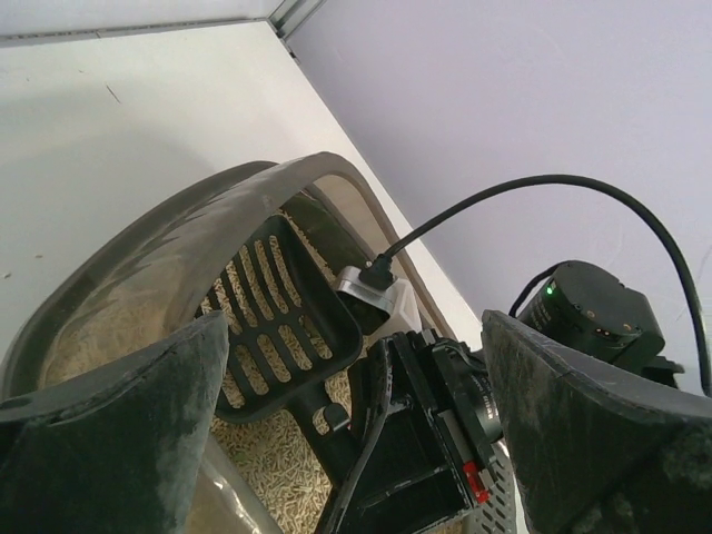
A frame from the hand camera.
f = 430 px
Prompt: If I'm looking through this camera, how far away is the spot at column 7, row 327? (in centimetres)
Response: 20.1 centimetres.

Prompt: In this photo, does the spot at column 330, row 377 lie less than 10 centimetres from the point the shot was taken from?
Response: No.

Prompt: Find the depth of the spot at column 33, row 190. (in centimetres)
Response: 23.5 centimetres.

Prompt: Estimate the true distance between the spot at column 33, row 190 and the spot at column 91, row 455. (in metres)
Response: 0.220 metres.

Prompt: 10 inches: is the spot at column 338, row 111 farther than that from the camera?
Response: Yes.

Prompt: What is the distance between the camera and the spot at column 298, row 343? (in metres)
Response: 0.260 metres.

